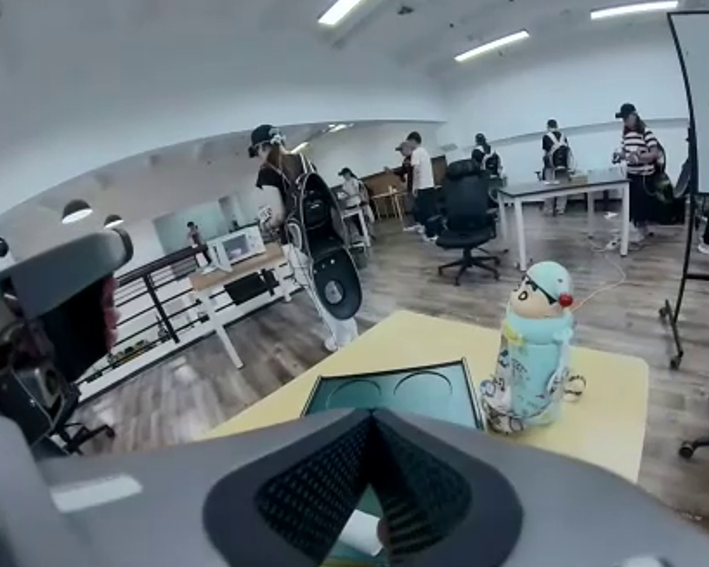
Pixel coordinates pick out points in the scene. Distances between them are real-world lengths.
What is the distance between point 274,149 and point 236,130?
2.069 m

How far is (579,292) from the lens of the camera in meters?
1.585

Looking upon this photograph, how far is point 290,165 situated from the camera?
1298 mm

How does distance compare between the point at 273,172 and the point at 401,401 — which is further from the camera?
the point at 273,172

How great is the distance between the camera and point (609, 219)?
2631mm

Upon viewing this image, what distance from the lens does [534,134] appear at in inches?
147.86

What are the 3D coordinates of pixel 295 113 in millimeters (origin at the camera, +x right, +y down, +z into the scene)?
(-813, -2261, 3118)

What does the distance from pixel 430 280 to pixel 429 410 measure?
2.400 m

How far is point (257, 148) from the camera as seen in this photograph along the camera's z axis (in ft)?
4.410

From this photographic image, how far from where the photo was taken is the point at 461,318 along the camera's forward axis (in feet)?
5.932

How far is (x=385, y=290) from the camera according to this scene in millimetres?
2669

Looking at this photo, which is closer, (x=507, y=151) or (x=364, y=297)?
(x=364, y=297)

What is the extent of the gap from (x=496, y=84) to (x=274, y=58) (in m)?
3.887

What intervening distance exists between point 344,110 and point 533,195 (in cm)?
297.9

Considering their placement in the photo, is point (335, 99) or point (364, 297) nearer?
point (364, 297)

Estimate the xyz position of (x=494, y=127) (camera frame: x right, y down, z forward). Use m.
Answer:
(2.694, -3.060, 4.240)

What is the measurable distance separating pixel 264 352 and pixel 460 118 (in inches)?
218.56

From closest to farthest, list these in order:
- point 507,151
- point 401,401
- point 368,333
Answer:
point 401,401, point 368,333, point 507,151

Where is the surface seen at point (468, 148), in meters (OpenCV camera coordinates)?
(2.374, -2.861, 4.844)

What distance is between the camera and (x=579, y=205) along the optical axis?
11.660 feet

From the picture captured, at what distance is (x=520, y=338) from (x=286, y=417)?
0.420 meters

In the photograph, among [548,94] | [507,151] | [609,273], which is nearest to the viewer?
[609,273]

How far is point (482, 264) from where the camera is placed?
2.243 metres
